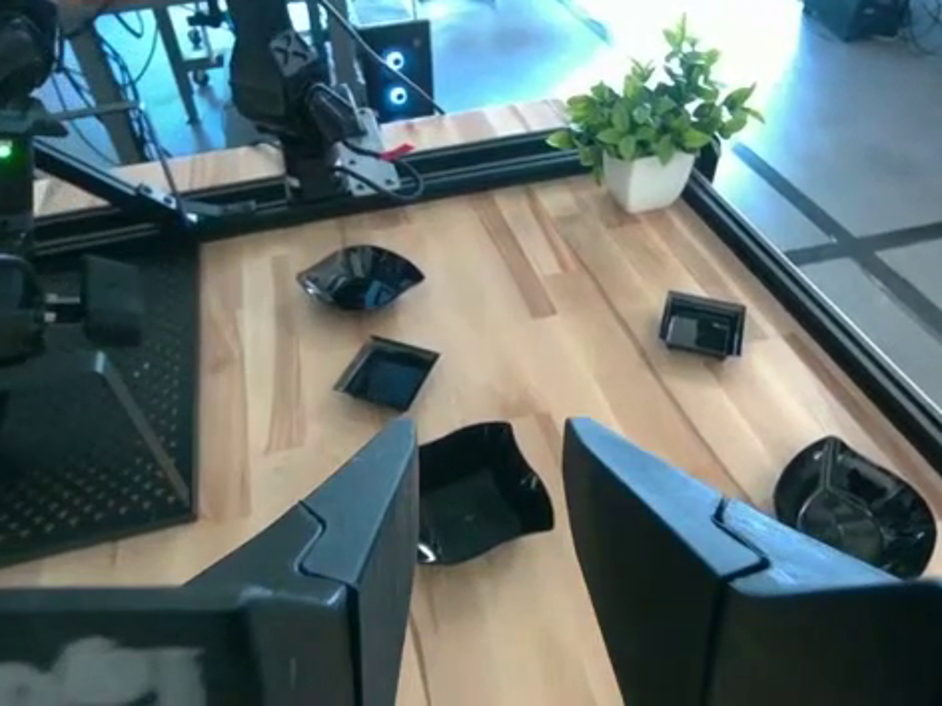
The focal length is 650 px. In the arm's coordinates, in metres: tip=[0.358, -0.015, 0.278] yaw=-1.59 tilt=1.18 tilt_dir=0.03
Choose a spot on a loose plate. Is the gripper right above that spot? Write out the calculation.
Loose plate: pixel (477, 495)
Spot straight below the gripper: below the image
Error right in the image: about -0.017 m
Error up in the image: about 0.177 m
Image right, in the arm's axes = (cos(yaw), sin(yaw)) = (cos(-1.59), sin(-1.59)) = (-0.019, -1.000)
Image up, in the arm's axes = (-sin(yaw), cos(yaw)) = (1.000, -0.019)
Move = error right * image right + error up * image up = -0.017 * (-0.019, -1.000) + 0.177 * (1.000, -0.019) = (0.177, 0.014) m
New position = tip + move = (0.358, -0.015) + (0.177, 0.014) = (0.535, -0.001) m
Distance to move = sqrt(0.177^2 + 0.014^2) = 0.178 m
Lined up (within 0.02 m)? 0.178 >= 0.02, so no
